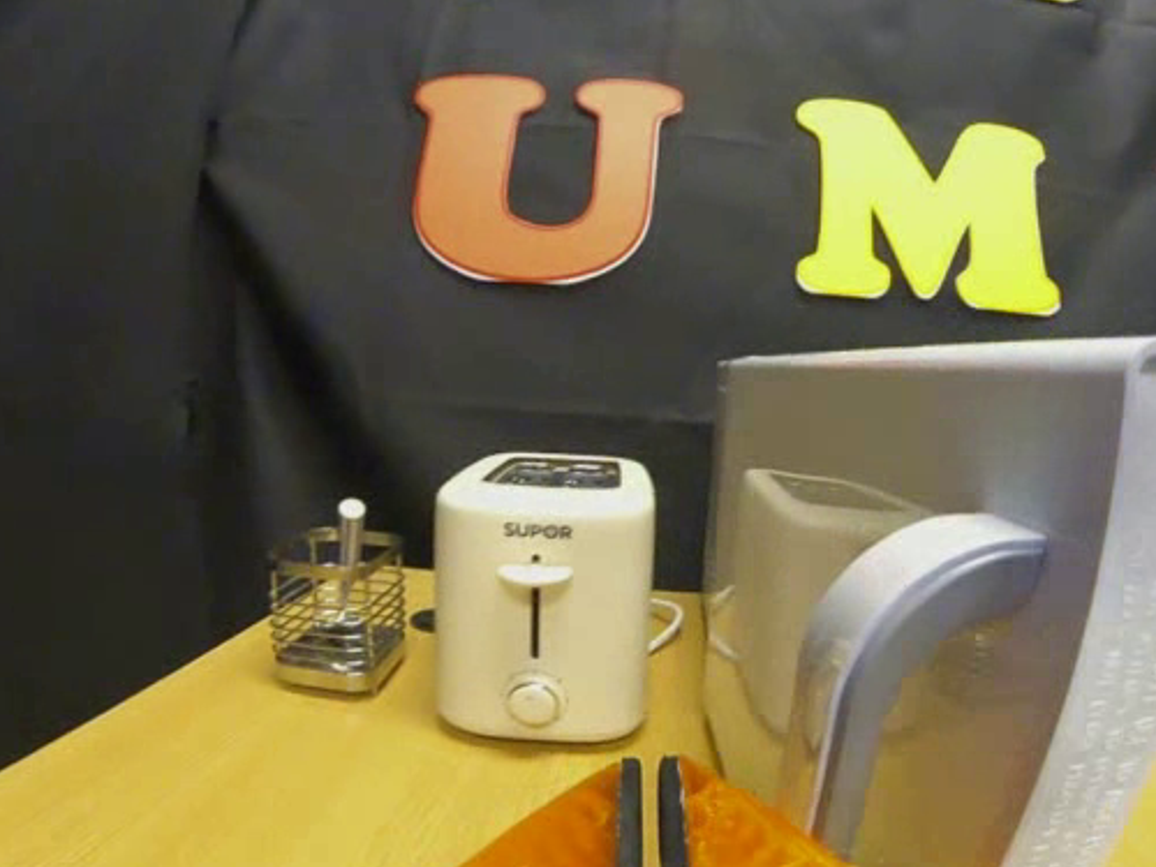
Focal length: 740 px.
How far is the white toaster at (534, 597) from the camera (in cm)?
37.9
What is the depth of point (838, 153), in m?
0.812
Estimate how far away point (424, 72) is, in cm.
73.4
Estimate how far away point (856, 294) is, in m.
0.819
